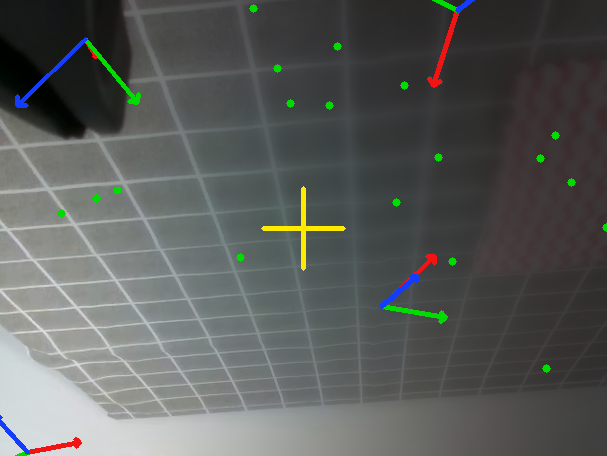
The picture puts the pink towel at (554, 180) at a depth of 361 millimeters.
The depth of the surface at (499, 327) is 532 millimeters.
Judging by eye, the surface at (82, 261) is 426 millimeters from the camera.
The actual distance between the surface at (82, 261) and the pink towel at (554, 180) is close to 331 millimeters.
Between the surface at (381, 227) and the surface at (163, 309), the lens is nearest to the surface at (381, 227).
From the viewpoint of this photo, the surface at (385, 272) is 446 millimeters away.
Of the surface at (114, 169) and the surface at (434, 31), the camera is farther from the surface at (114, 169).
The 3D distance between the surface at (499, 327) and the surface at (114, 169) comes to 369 millimeters.
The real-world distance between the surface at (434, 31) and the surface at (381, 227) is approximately 159 millimeters.
